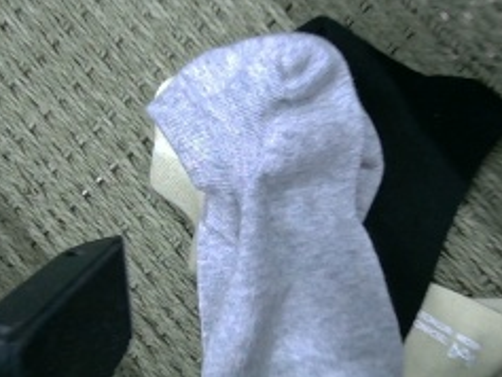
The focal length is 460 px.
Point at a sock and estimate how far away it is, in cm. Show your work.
Location: (257, 113)
Edge pixels: (197, 276), (370, 244)
Span in pixels = sqrt((370 - 197)^2 + (276 - 244)^2) = 176 px
Physical span ≈ 6.4 cm
Distance from the camera = focal length * physical span / span in pixels = 460 * 6.4 / 176 = 16.7 cm
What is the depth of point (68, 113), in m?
0.23
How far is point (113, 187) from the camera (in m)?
0.23
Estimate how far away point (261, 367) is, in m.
0.17
